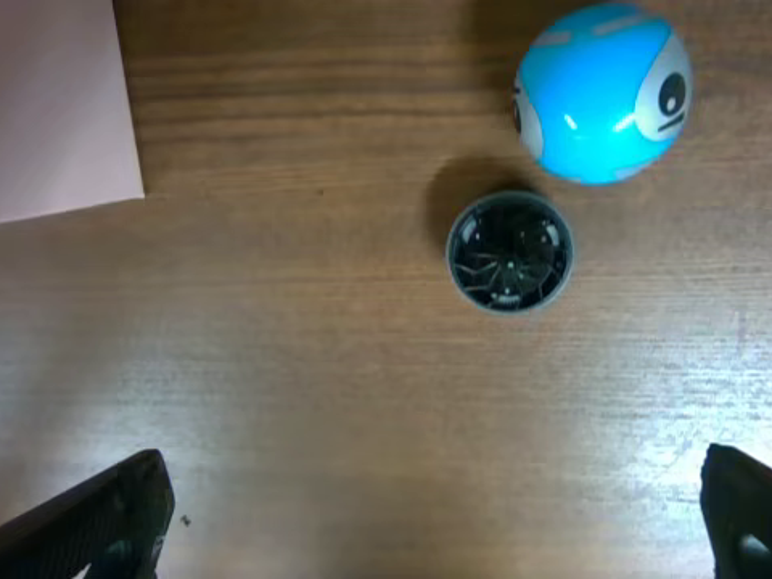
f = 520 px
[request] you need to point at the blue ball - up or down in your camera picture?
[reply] Up
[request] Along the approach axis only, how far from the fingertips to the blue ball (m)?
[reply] 0.104 m
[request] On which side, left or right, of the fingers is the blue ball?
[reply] Right
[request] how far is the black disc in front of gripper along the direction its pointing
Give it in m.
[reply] 0.128 m
